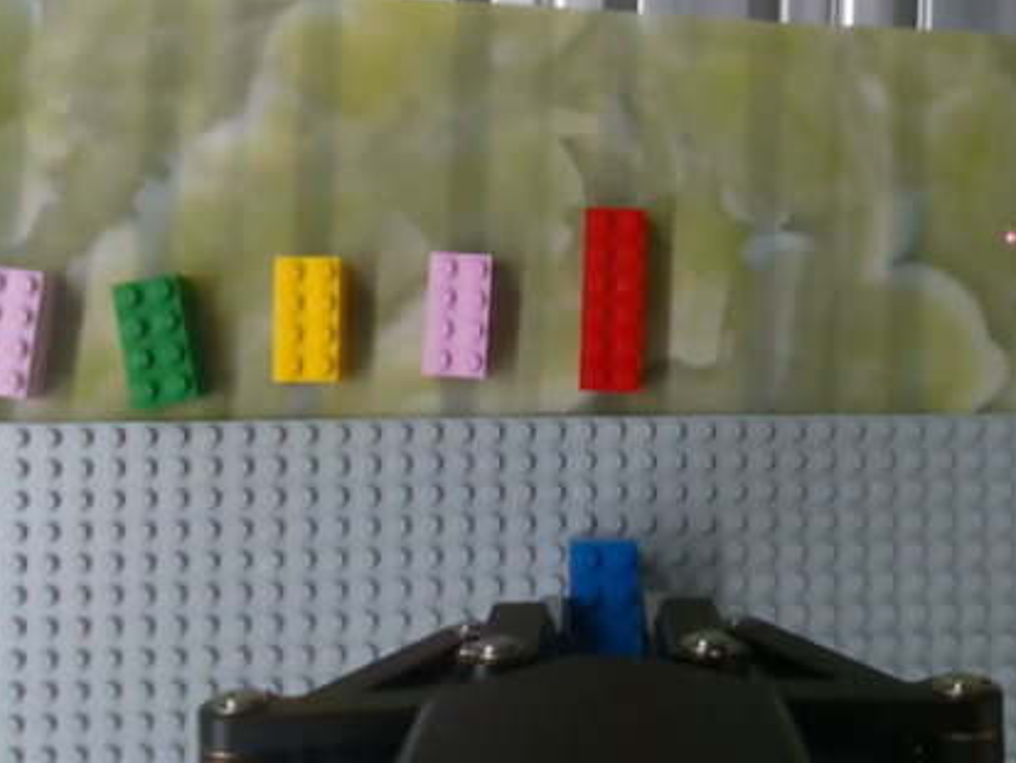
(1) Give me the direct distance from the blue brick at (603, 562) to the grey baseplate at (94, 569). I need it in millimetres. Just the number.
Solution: 137
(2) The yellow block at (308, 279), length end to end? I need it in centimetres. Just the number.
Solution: 3.2
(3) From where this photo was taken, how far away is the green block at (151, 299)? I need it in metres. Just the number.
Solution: 0.280
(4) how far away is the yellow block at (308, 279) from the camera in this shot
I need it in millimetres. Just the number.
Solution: 282
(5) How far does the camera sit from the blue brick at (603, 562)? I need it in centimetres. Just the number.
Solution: 23.7
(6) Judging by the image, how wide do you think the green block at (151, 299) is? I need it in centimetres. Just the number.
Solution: 1.7
